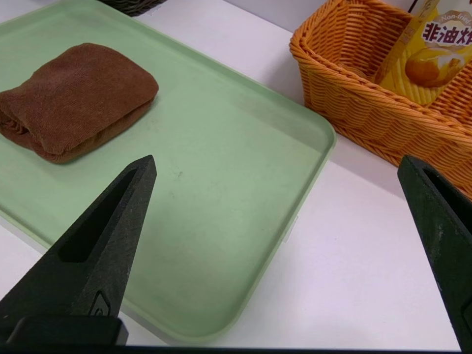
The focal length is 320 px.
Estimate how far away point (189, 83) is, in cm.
36.7
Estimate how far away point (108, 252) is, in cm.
7.6
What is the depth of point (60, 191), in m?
0.26
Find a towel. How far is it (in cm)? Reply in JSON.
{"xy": [73, 99], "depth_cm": 25.2}
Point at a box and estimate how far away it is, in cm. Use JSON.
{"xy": [442, 44], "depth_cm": 27.9}
